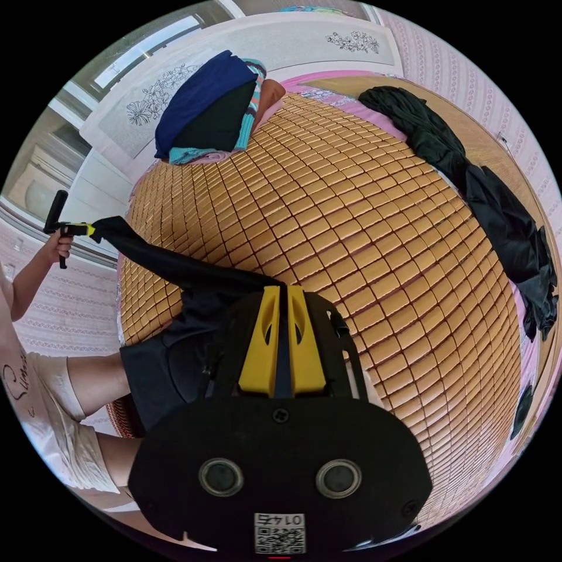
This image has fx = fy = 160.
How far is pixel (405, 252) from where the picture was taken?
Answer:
20cm
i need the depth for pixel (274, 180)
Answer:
29cm
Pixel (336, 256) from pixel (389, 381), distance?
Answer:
19cm
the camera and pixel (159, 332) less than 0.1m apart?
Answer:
No
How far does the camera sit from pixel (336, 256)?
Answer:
23cm
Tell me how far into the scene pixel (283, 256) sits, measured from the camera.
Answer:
25cm
